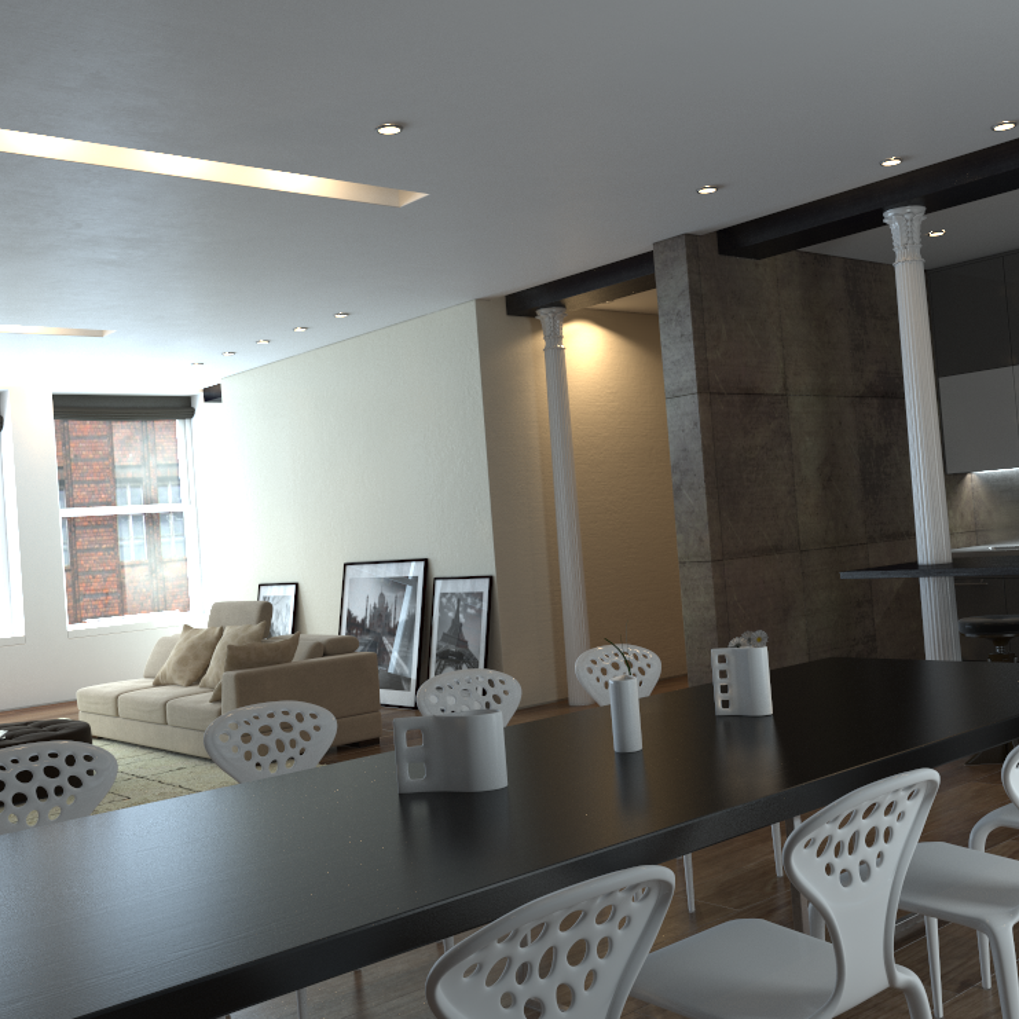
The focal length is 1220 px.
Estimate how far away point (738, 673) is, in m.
3.371
